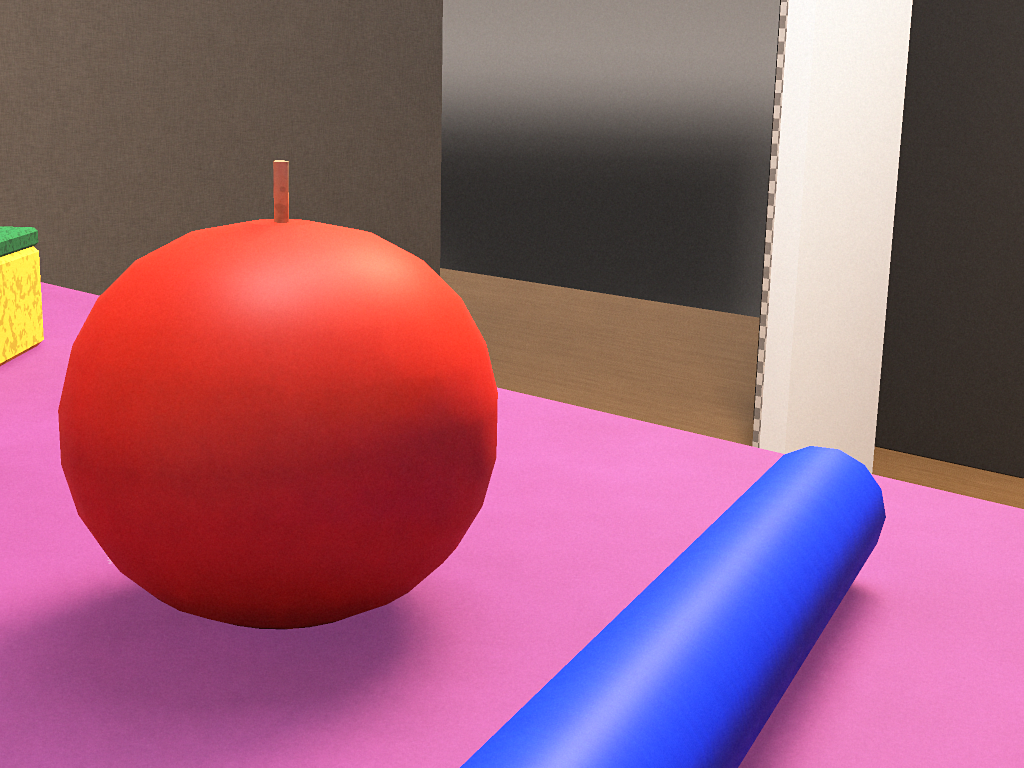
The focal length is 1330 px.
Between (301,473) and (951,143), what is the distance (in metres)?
3.249

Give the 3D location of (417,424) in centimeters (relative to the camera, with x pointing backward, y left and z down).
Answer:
(-20.5, 1.5, 0.6)

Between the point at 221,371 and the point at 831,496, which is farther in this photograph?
the point at 831,496

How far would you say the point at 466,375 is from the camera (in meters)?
0.215

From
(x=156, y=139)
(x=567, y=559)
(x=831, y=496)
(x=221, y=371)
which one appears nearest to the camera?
(x=221, y=371)

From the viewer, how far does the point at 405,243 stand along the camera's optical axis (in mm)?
5330

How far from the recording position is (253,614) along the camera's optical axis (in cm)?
21.2

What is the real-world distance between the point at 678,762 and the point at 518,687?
65mm

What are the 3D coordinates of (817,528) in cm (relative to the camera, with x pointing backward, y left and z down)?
(-21.8, -5.0, 2.4)

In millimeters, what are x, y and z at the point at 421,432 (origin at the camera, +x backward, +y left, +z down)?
(-205, 14, 7)

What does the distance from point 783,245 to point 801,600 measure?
1.276 m

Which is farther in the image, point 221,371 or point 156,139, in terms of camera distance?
point 156,139

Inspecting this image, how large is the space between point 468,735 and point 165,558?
54mm

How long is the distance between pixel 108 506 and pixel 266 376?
34mm

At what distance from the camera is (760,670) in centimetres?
17.5

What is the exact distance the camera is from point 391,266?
0.215m

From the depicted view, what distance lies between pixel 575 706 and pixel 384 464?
0.211 ft

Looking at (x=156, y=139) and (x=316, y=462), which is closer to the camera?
(x=316, y=462)

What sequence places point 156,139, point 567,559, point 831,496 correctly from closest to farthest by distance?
point 831,496, point 567,559, point 156,139

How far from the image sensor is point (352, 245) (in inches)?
8.48

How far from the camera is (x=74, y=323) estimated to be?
19.85 inches

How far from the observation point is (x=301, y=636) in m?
0.227

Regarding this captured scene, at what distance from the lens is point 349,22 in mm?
4842
